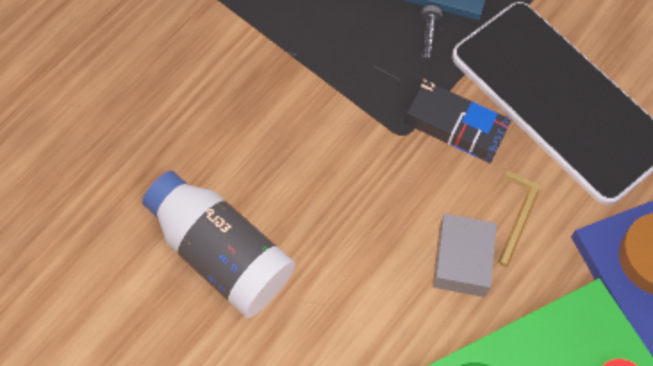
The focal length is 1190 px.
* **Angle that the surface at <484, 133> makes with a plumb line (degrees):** 90 degrees
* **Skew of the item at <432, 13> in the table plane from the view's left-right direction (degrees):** 81 degrees
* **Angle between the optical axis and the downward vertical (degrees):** 25 degrees
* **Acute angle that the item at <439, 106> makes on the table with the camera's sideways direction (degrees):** 27 degrees
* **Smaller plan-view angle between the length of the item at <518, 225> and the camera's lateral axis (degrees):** 65 degrees
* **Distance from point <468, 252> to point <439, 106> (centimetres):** 10.8cm
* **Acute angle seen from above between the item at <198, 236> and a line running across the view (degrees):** 42 degrees
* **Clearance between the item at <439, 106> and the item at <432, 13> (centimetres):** 2.3cm
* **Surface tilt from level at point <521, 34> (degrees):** 0 degrees
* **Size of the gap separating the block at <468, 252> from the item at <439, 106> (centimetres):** 5.1cm
